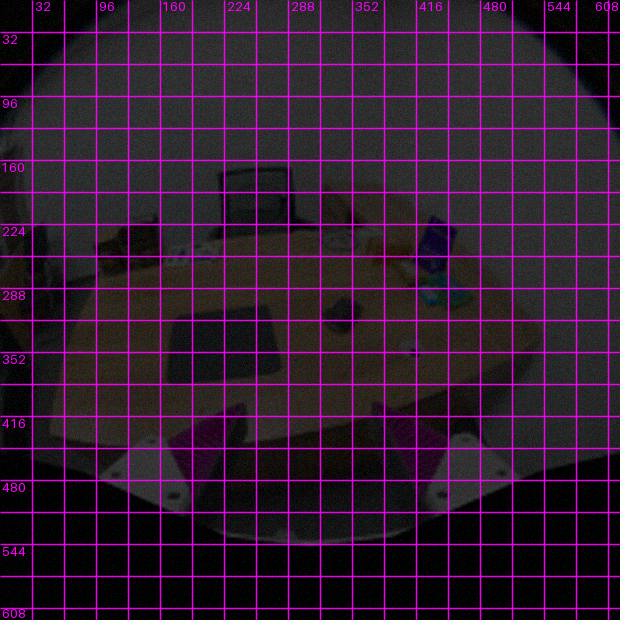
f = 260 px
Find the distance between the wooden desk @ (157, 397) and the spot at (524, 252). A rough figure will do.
About 132 cm.
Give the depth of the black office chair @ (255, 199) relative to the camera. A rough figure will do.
About 123 cm.
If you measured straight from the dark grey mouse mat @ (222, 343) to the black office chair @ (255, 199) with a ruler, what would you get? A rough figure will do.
About 93 cm.
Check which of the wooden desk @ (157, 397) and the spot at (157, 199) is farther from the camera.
The spot at (157, 199).
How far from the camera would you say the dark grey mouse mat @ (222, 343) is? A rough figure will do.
About 57 cm.
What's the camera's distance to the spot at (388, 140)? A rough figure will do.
About 152 cm.
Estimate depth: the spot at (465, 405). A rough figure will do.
About 81 cm.
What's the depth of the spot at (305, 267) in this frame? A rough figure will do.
About 82 cm.
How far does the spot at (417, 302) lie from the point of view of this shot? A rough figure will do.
About 74 cm.
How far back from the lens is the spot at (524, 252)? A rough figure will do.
About 77 cm.
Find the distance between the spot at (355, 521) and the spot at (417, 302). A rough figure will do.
About 96 cm.
